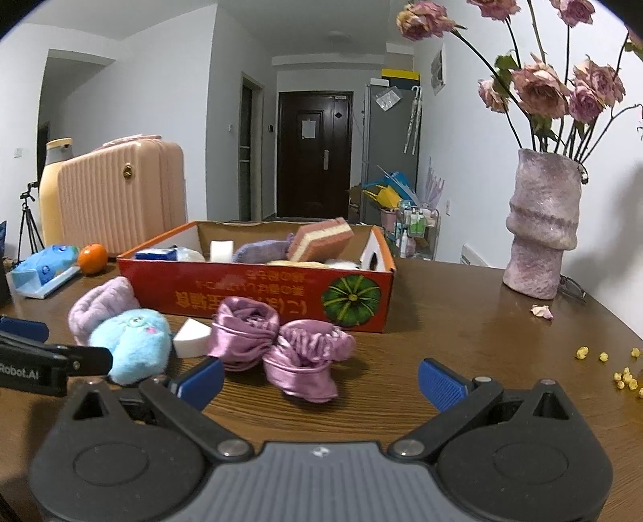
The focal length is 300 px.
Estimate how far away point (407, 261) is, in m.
0.550
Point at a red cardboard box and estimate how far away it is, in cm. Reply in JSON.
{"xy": [268, 281], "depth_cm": 29.6}
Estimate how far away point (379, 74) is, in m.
3.636
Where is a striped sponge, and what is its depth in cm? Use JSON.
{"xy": [321, 243], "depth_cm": 34.7}
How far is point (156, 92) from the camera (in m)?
2.172
